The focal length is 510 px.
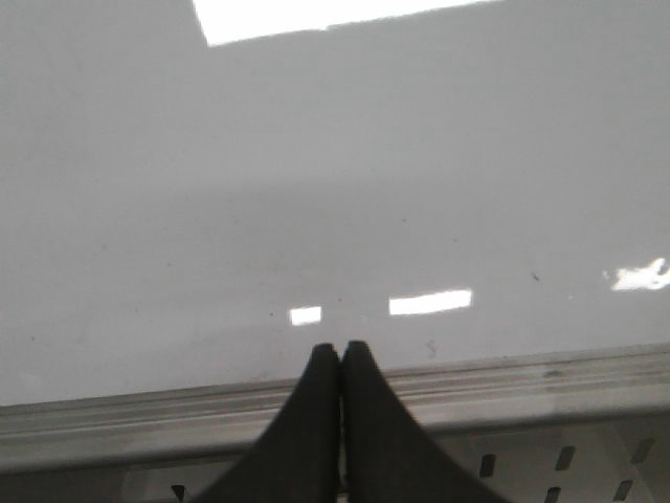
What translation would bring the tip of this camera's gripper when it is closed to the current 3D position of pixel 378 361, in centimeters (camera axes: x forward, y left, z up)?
(4.7, -1.2, -0.7)

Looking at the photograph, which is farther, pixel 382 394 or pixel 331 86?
pixel 331 86

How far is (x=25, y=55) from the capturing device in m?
0.171

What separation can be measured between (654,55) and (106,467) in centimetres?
22.4

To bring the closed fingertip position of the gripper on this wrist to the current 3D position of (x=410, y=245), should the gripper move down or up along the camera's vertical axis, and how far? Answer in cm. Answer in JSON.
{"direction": "up", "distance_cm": 3.0}

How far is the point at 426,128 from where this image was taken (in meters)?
0.169

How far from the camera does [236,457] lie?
163 millimetres

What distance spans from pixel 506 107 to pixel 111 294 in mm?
142

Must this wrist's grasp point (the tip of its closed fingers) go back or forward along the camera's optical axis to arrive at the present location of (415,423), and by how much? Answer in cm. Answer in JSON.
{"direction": "back", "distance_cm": 3.7}

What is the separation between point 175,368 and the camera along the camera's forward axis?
16.5 centimetres

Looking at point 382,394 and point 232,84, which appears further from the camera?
point 232,84

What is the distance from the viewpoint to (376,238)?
6.57 inches

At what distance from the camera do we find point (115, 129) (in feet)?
0.557

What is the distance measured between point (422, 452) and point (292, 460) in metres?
0.018

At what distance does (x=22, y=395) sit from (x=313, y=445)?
13.4 cm

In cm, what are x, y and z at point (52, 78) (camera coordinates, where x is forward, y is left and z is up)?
(17.1, 9.5, 5.4)

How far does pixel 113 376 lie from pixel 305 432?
111 mm

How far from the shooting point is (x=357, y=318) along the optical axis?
166mm

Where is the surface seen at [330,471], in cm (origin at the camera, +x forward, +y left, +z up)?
(6.8, 0.1, -3.0)

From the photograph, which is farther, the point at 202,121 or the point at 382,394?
the point at 202,121

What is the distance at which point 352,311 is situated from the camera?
166 millimetres

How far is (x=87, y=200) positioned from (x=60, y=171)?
0.044 feet

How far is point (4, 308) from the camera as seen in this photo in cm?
16.7

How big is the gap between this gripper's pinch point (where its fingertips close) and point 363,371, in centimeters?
2.2

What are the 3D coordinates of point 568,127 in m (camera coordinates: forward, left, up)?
(0.168, -0.075, 0.037)
